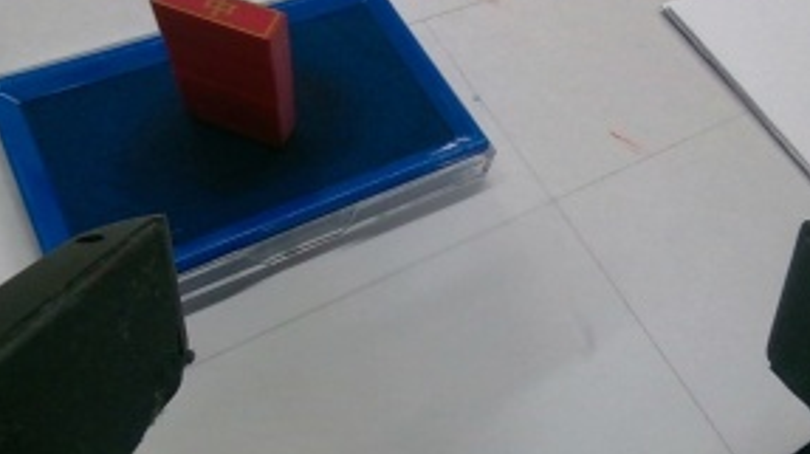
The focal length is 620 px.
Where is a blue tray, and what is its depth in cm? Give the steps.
Position in the image: (103, 148)
Edges: (29, 219), (432, 64)
Size in pixels = √((432 - 29)² + (219 - 64)²) = 432 px
True size ≈ 13.2 cm
Depth = focal length × true size / size in pixels = 620 × 13.2 / 432 = 18.9 cm
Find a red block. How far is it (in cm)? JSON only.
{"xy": [221, 54], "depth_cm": 16.4}
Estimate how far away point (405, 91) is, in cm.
20.5
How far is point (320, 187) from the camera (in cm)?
18.5
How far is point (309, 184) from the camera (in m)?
0.185
